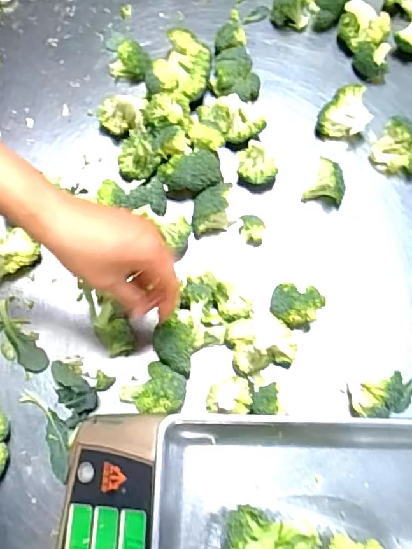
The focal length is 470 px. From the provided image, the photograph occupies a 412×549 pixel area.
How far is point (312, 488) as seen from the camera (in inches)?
14.87

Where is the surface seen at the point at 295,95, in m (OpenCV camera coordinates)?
(0.120, -0.242, 0.635)

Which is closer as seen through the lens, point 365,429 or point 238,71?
point 365,429

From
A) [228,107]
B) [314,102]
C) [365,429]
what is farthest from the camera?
[314,102]

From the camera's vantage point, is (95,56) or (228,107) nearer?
(228,107)

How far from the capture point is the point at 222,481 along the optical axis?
15.06 inches

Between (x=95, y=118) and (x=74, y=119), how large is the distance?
3.2cm

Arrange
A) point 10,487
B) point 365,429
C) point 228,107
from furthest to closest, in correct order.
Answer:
point 228,107 → point 10,487 → point 365,429

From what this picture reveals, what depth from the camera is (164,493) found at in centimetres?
37.6

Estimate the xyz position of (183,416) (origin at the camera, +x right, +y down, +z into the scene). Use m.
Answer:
(-0.019, 0.117, 0.390)

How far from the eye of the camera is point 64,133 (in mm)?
608

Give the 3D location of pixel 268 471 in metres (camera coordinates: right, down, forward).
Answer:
(0.050, 0.159, 0.383)

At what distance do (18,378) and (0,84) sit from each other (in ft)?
1.289

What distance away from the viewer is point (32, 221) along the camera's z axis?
0.336 metres

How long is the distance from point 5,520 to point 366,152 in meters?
0.575

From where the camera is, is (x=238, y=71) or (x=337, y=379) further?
(x=238, y=71)

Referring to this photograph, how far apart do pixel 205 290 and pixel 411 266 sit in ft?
0.802

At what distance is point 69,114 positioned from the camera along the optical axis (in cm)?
61.5

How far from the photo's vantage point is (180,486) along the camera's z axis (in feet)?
1.241

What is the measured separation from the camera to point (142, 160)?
0.561 m

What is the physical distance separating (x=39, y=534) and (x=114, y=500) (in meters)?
0.100

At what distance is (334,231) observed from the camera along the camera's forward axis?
1.890ft

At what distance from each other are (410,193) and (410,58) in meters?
0.211
